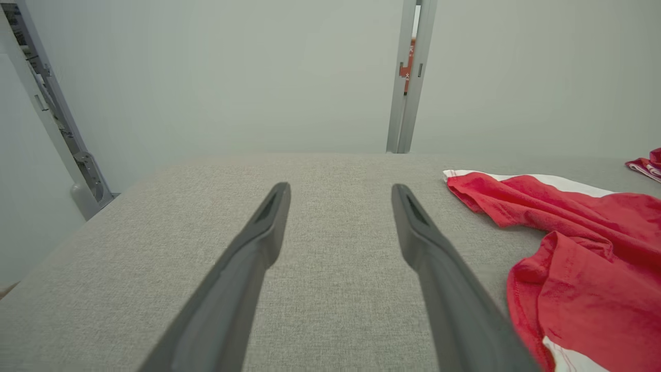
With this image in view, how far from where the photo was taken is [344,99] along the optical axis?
0.721 metres

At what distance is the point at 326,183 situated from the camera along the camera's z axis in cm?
37.2

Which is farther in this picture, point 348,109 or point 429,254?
point 348,109

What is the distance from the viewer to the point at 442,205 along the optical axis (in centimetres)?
32.4

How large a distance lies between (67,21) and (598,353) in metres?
1.125

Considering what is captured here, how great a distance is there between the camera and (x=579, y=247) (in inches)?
8.62

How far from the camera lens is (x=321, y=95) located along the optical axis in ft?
2.348

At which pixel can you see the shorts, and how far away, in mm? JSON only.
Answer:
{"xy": [573, 258], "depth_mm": 212}

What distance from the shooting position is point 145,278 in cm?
23.4

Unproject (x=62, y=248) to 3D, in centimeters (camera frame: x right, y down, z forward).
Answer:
(-31.6, 8.3, 28.1)

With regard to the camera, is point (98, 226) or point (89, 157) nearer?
point (98, 226)

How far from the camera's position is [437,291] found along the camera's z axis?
0.066 meters

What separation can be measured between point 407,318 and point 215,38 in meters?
0.739

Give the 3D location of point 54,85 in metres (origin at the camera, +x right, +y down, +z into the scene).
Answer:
(-0.802, -0.270, 0.687)

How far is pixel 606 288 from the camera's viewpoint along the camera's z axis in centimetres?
19.7

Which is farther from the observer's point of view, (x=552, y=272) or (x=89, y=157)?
(x=89, y=157)

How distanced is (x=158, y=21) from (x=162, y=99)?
20.3 cm

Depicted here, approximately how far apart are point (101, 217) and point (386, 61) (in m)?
0.679
